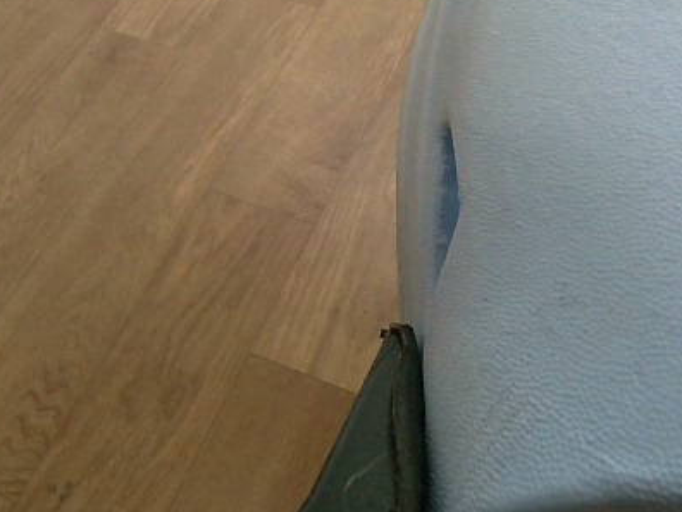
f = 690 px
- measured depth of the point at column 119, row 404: 54.4 centimeters.
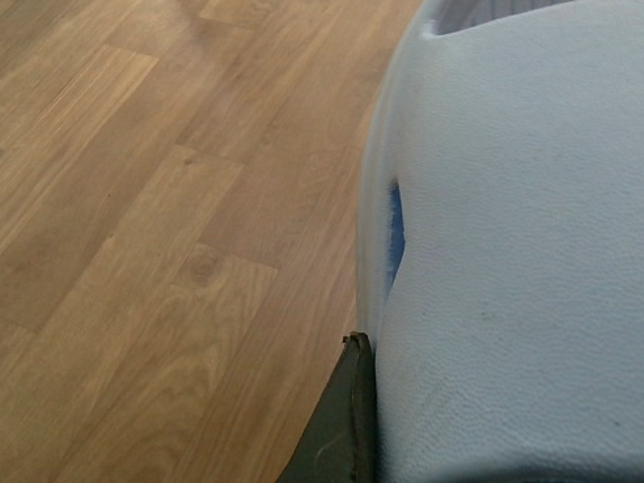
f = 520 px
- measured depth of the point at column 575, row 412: 5.5 centimeters.
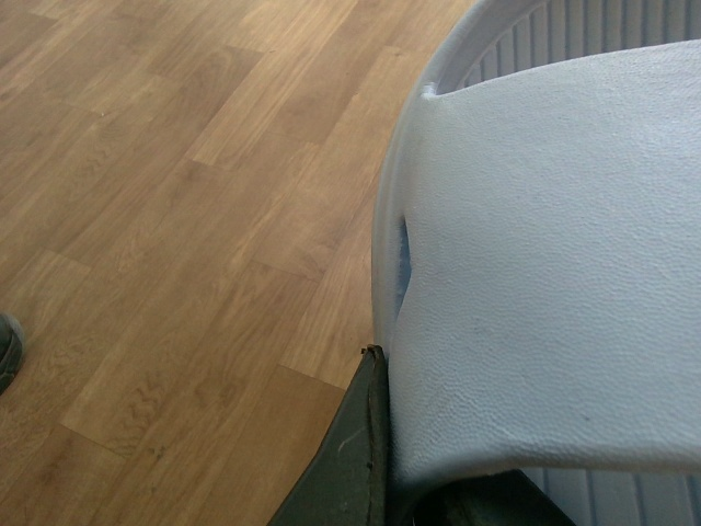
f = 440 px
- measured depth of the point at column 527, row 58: 12.5 centimeters.
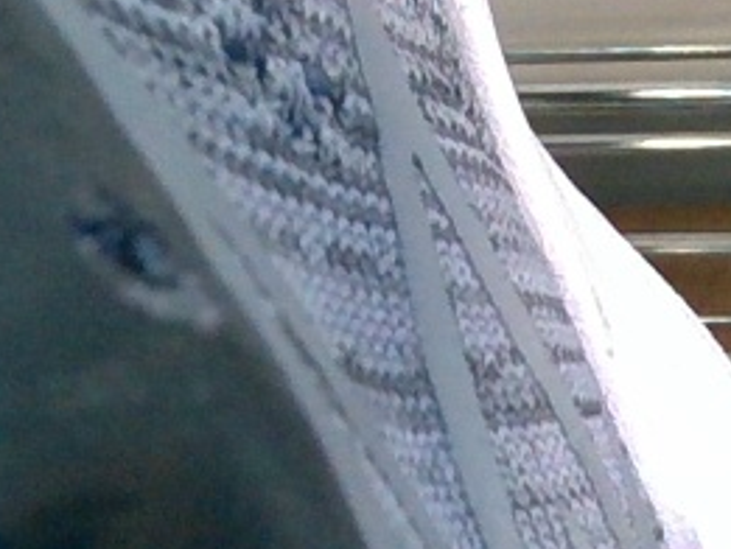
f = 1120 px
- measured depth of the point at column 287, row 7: 7.3 centimeters.
